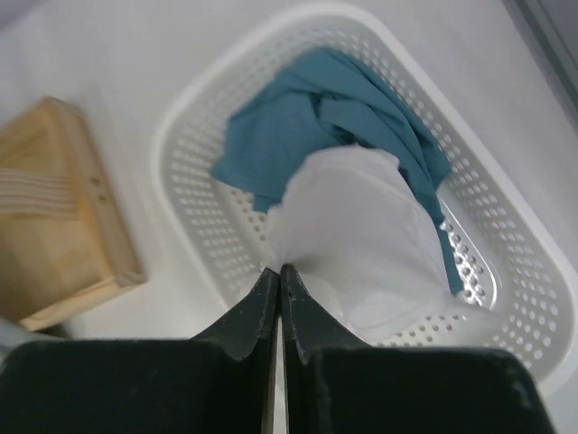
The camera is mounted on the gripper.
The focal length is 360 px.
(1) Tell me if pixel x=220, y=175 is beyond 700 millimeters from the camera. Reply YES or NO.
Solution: NO
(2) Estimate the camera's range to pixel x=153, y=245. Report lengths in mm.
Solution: 421 millimeters
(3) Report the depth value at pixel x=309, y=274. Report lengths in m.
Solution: 0.151 meters
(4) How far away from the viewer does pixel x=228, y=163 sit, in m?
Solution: 0.363 meters
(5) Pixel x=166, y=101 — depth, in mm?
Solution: 420 millimeters
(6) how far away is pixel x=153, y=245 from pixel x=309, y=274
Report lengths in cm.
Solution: 31.9 centimeters
